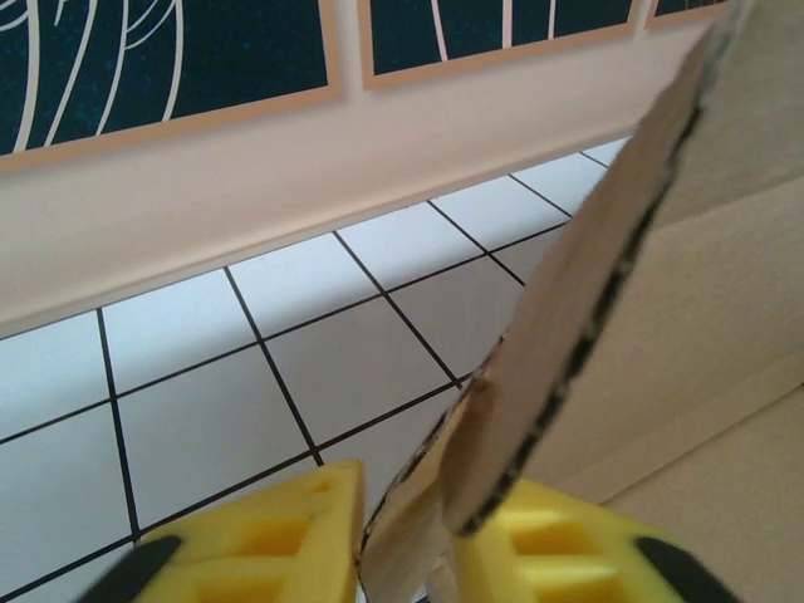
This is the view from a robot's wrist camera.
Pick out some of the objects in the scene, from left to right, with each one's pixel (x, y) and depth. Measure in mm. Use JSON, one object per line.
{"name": "framed dark blue picture", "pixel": [77, 76], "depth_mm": 327}
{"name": "framed dark blue picture", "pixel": [402, 40], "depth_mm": 422}

